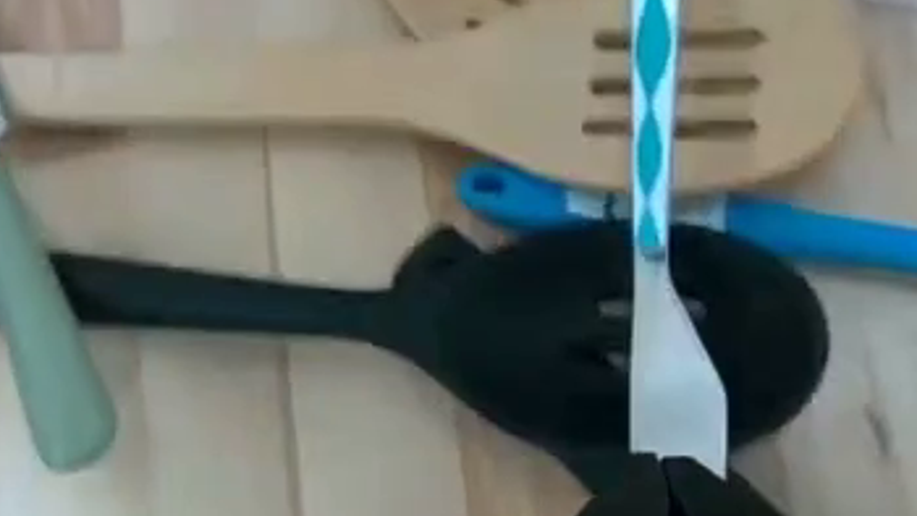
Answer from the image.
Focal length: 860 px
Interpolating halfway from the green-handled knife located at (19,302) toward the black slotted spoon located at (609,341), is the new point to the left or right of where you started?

right

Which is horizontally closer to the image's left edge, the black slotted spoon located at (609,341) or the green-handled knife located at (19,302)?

the green-handled knife

